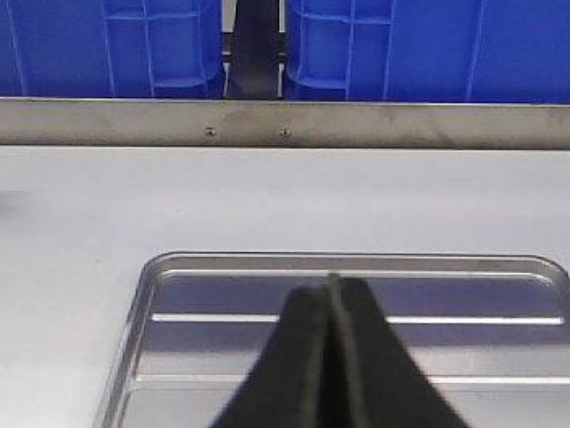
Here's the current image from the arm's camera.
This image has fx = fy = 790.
Tell me which of the spot at pixel (372,257) and the spot at pixel (318,173) sits nearer to the lens.
spot at pixel (372,257)
Tell me which of the spot at pixel (142,233) and the spot at pixel (372,155) sits nearer to the lens.
spot at pixel (142,233)
Tell me which of the spot at pixel (92,167) and the spot at pixel (147,339) sits nearer to the lens.
spot at pixel (147,339)
How far is the spot at pixel (372,257) located from the spot at pixel (372,155) (centimetres)?
14.6
Please determine how far apart the spot at pixel (142,233) and the spot at pixel (318,173) are. Answer in centimetres.
13.6
Tell me how far into the scene the spot at pixel (491,151) sits, measured from the camera. Answer in centimetres.
60.7
